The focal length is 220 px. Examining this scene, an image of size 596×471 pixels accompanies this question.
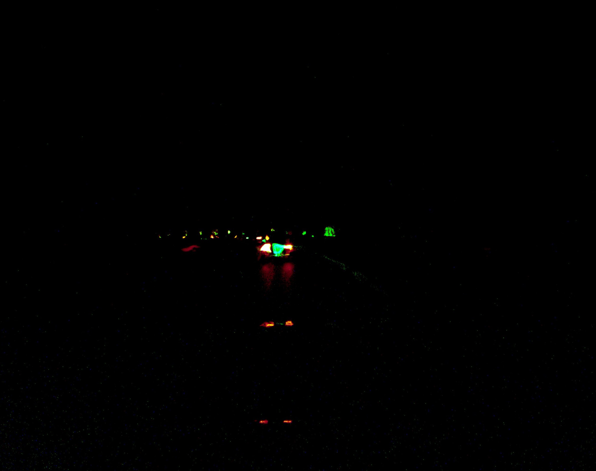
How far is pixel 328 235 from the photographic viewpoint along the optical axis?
28150 mm

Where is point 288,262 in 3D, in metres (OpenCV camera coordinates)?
(-0.74, 1.52, 12.24)

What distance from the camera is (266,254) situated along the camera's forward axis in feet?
40.2

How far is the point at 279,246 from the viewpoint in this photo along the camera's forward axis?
12410mm

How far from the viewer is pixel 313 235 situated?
3105 centimetres

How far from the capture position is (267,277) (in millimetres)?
8026

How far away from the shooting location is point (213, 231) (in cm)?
7248

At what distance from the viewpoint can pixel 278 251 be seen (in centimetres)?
1233

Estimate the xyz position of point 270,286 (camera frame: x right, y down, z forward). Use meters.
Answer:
(-0.97, 1.61, 6.88)

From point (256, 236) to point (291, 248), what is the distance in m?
44.9

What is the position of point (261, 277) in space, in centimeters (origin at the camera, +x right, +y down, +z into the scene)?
(-148, 157, 819)

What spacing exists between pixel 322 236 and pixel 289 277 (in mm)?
20218

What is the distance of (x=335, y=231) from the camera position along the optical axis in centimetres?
2824

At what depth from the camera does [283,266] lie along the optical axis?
11.2m
